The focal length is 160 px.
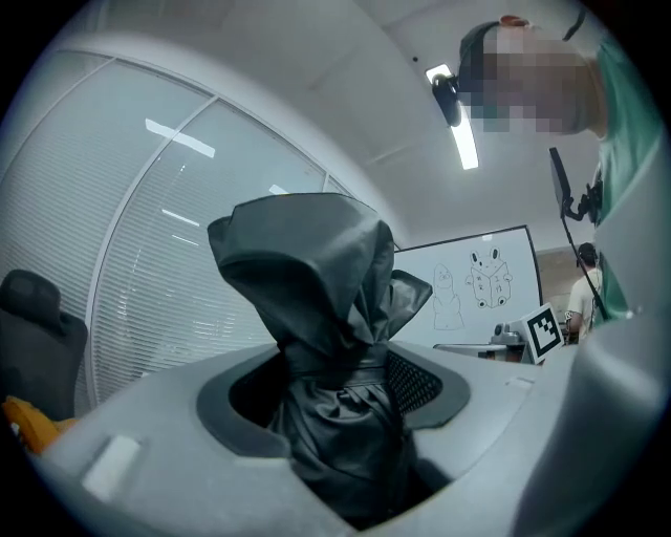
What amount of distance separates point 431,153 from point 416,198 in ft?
2.56

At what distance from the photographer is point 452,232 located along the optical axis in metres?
2.47

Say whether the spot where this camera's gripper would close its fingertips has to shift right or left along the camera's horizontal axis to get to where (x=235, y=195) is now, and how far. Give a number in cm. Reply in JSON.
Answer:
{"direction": "left", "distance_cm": 57.4}

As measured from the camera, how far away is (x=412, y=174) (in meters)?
1.94

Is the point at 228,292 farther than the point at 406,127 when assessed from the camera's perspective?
No

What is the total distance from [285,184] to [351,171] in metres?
1.06

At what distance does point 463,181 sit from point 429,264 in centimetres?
182.6

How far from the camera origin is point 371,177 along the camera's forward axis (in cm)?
213.2

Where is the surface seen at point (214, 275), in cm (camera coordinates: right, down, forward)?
(-59.5, 4.5, 67.7)

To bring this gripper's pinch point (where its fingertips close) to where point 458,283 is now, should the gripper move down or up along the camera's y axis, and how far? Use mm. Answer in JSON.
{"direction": "down", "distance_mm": 56}

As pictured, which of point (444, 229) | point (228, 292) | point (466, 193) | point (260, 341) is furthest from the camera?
point (444, 229)

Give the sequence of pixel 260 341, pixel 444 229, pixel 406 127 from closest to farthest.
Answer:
pixel 260 341, pixel 406 127, pixel 444 229

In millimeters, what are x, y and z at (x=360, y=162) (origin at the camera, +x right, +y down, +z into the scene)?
(355, -1432, 1925)

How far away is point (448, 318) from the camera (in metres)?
0.83

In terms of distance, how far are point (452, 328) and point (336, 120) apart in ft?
7.61

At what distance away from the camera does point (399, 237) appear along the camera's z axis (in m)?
2.61

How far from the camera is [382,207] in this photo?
226.0 centimetres

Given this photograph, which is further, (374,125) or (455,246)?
(374,125)

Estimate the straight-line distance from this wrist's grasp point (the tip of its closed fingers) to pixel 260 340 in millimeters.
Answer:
893

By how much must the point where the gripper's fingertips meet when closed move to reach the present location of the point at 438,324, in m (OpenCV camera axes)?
(0.649, 0.314, 0.747)

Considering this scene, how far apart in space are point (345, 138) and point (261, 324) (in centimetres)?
218.4

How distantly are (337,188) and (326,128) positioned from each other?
0.81m

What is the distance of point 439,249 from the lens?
99.3cm

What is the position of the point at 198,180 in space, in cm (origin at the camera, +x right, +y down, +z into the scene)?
(-71.7, -45.3, 62.4)

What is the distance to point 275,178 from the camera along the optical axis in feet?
3.21

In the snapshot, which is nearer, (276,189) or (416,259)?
(276,189)

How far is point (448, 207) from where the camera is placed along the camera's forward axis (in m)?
2.20
